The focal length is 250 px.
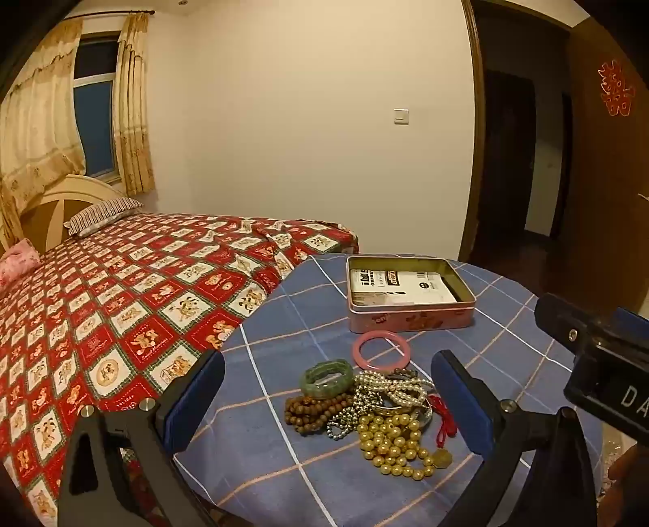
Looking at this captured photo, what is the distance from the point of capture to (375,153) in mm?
1357

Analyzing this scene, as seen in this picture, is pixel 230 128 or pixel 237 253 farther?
pixel 230 128

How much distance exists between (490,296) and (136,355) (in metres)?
0.625

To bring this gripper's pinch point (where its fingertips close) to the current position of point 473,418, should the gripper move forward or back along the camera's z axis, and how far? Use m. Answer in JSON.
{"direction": "back", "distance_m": 0.065}

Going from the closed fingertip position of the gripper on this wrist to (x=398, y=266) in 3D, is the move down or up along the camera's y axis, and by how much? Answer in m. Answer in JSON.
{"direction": "up", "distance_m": 0.059}

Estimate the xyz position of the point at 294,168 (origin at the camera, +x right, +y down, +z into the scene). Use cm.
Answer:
(-22.5, -76.7, 159.7)

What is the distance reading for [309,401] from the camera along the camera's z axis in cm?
22.9

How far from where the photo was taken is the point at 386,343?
33.4 cm

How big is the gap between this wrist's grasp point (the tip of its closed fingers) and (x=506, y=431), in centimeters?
9.8

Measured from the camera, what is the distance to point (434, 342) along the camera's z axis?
326mm

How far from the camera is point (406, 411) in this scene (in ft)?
0.690

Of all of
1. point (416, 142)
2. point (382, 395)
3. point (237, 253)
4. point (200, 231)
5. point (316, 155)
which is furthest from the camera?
point (316, 155)

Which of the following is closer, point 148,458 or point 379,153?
point 148,458

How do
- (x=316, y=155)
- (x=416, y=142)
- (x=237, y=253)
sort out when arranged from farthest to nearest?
(x=316, y=155), (x=416, y=142), (x=237, y=253)

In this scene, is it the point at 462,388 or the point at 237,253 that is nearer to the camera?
the point at 462,388

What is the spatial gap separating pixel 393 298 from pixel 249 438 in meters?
0.314

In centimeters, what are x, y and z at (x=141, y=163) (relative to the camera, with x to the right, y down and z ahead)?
(-154.3, -96.7, 148.6)

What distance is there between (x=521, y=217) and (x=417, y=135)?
2.186 metres

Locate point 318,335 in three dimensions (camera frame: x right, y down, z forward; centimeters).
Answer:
(-1.2, 7.9, 34.8)

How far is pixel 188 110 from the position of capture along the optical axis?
1.626m

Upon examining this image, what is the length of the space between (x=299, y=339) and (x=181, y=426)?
0.913 feet

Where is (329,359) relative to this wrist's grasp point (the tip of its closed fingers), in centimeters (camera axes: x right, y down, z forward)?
(0.4, 6.8, 17.9)

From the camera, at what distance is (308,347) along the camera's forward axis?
0.327 metres

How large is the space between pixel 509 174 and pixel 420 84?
193.4 centimetres

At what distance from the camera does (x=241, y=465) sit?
176mm

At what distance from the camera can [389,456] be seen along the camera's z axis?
18.5 centimetres

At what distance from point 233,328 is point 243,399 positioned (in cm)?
15.4
